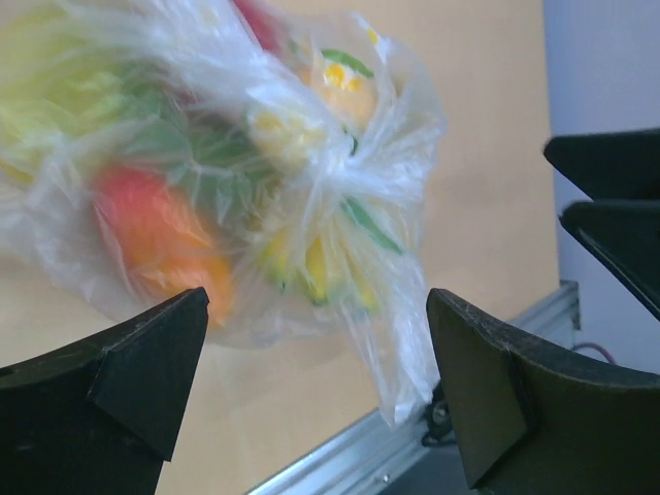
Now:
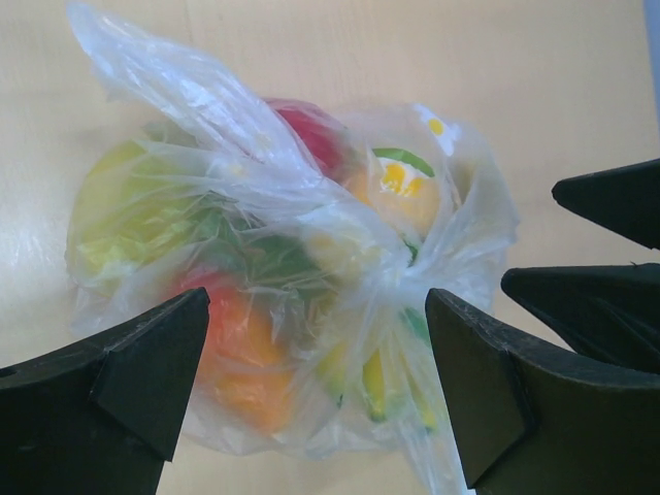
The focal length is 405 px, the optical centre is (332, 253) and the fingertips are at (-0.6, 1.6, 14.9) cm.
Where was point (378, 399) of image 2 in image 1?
[321, 282]
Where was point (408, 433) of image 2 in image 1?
[349, 312]
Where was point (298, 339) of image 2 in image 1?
[245, 220]
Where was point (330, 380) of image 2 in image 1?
[274, 265]
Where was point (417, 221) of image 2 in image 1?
[357, 115]
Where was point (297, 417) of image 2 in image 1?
[241, 303]
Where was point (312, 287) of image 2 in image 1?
[259, 168]
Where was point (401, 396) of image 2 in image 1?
[342, 278]
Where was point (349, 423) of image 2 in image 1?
[291, 308]
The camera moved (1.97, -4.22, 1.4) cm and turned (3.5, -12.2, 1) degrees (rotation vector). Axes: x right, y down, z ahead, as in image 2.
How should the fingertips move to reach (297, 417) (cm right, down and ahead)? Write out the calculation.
In image 1: (241, 303)
Lens distortion: small
With the camera's turn undone = (241, 303) rotated by (-3.5, 12.2, -1) degrees = (329, 328)
Disparity in y = 328 - 417 = -89 px
Pixels from centre = 328 - 253 = 75 px
Depth = (focal length * move down - pixels from centre * move ahead) / disparity = (405 * (-4.22) - 75 * 1.4) / (-89) = (-1709.1 - 105) / (-89) = -1814.1 / (-89) = 20.4 cm
Right of the camera = (x - centre x) * depth / focal length = (297 - 332) * 20.4 / 405 = -1.8 cm
Down from the camera = (y - centre y) * depth / focal length = (417 - 253) * 20.4 / 405 = 8.3 cm
Offset = (right, down, depth) - fingertips = (-1.8, 8.3, 20.4) - (-0.6, 1.6, 14.9) = (-1.2, 6.7, 5.5) cm
Between the fingers? no
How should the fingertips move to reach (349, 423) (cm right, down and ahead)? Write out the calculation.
In image 1: (291, 308)
Lens distortion: small
With the camera's turn undone = (291, 308) rotated by (-3.5, 12.2, -1) degrees = (379, 334)
Disparity in y = 334 - 423 = -89 px
Pixels from centre = 334 - 253 = 81 px
Depth = (focal length * move down - pixels from centre * move ahead) / disparity = (405 * (-4.22) - 81 * 1.4) / (-89) = (-1709.1 - 113.4) / (-89) = -1822.5 / (-89) = 20.5 cm
Right of the camera = (x - centre x) * depth / focal length = (349 - 332) * 20.5 / 405 = 0.9 cm
Down from the camera = (y - centre y) * depth / focal length = (423 - 253) * 20.5 / 405 = 8.6 cm
Offset = (right, down, depth) - fingertips = (0.9, 8.6, 20.5) - (-0.6, 1.6, 14.9) = (1.5, 7.0, 5.6) cm
Between the fingers? no
